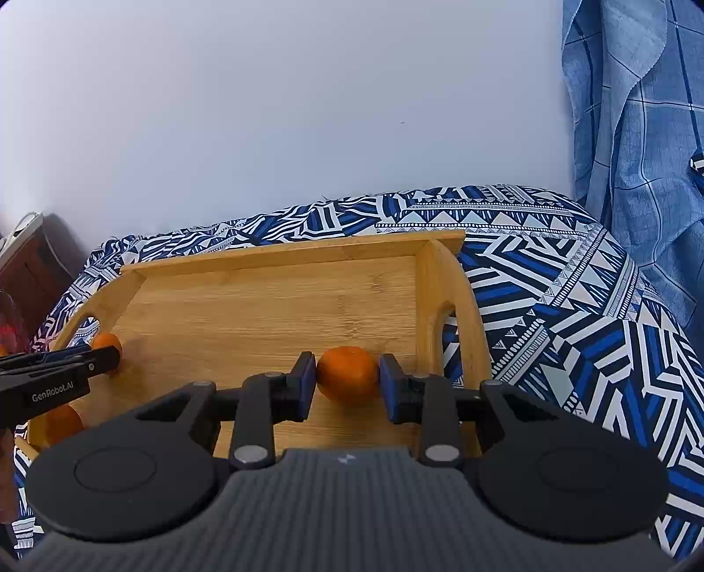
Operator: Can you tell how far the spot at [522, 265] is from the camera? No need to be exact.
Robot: approx. 25 cm
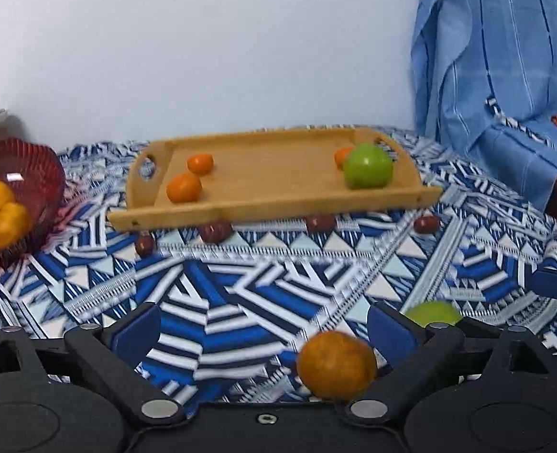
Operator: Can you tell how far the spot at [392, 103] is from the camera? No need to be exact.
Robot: approx. 81 cm
